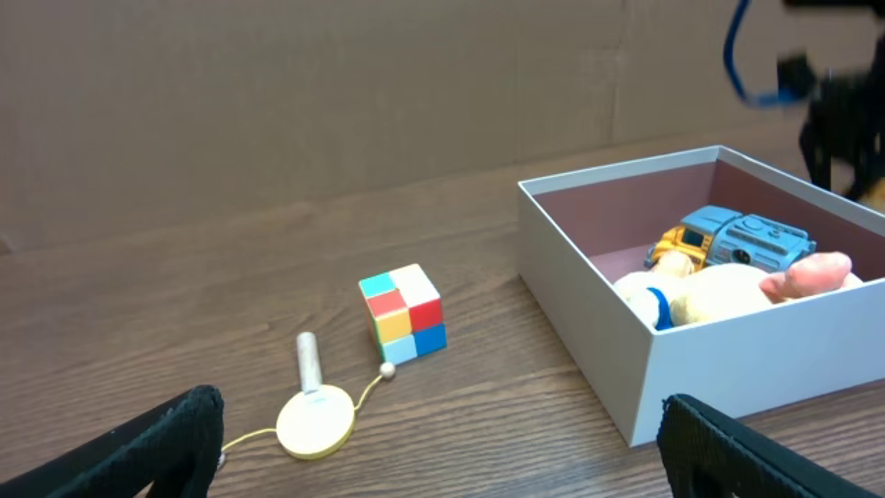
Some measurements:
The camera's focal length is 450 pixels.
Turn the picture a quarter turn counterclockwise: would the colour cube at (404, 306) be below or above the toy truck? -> below
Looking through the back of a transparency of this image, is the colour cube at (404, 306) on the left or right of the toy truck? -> right
